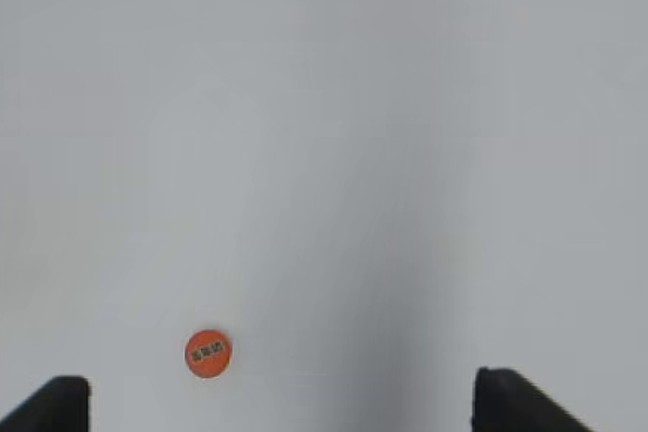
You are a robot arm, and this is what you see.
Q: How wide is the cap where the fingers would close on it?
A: 2.9cm.
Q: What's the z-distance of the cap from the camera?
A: 46.2cm.
